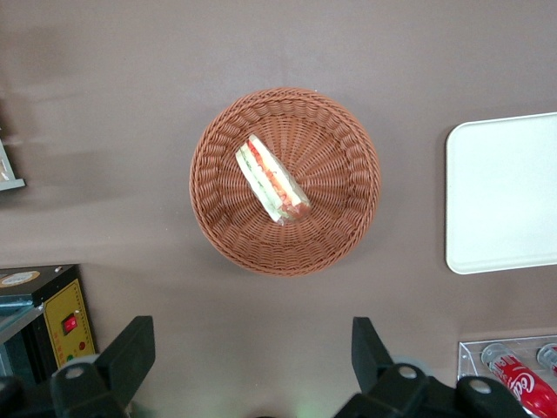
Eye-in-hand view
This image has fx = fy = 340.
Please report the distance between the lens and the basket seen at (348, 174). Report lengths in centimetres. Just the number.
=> 55.7
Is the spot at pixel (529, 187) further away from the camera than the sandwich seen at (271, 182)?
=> Yes.
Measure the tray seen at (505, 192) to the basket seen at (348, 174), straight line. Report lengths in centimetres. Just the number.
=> 27.6
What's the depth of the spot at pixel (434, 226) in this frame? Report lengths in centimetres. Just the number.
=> 59.3
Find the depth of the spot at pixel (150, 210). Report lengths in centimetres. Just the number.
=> 58.5
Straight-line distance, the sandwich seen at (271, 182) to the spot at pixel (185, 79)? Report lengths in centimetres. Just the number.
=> 22.7
